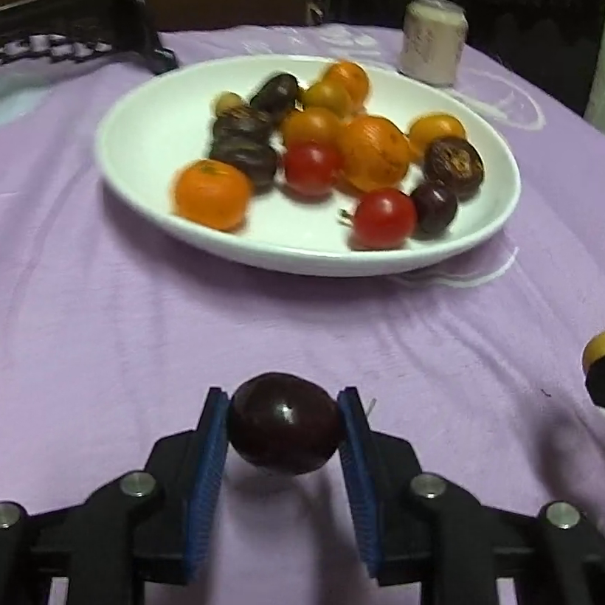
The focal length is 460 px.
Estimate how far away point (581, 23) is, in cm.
100.0
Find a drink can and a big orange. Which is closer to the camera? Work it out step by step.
Drink can: pixel (434, 23), depth ≈ 38.3 cm
Big orange: pixel (212, 193), depth ≈ 20.5 cm
Compare the depths: 20.5 < 38.3
Closer: big orange
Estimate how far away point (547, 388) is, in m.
0.174
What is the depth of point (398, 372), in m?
0.180
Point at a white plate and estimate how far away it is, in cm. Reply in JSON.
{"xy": [159, 127], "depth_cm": 28.6}
